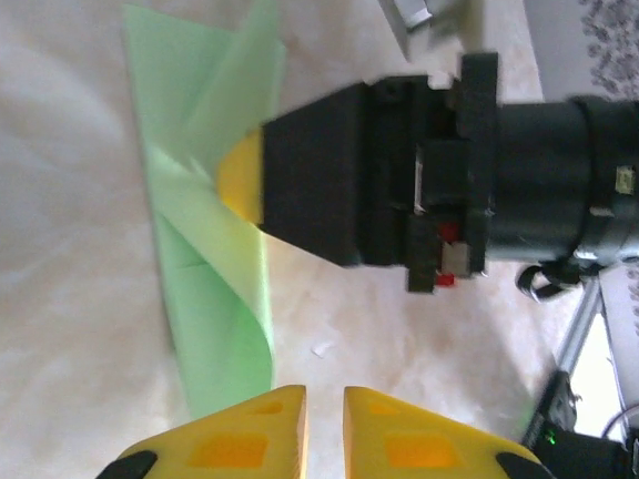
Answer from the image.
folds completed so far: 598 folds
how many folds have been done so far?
598 folds

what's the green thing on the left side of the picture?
it's a piece of light green folded paper.

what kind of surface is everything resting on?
a pale, marbled-looking tabletop

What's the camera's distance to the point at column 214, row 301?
about 178 mm

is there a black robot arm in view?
yes, there's a black robot arm coming in from the right.

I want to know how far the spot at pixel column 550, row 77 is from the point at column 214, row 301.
about 547 mm

